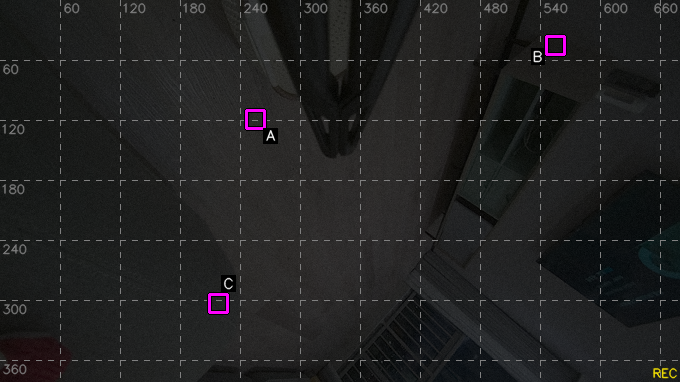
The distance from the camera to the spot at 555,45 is 1.22 meters.
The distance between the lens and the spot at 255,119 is 0.65 meters.
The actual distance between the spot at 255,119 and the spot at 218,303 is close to 0.43 meters.
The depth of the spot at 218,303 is 0.38 meters.
